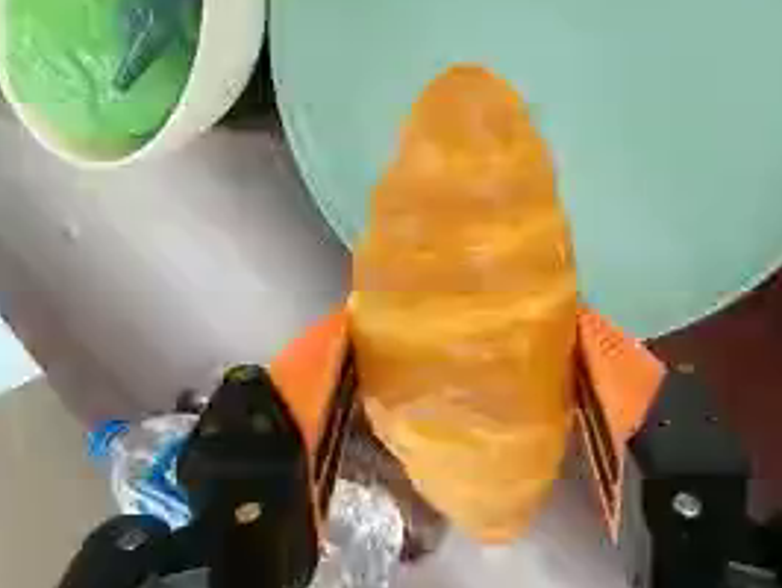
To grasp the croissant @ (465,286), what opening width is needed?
The croissant @ (465,286): about 0.055 meters.
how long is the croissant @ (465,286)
Maybe 0.118 meters.
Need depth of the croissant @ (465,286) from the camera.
Roughly 0.161 meters from the viewpoint.
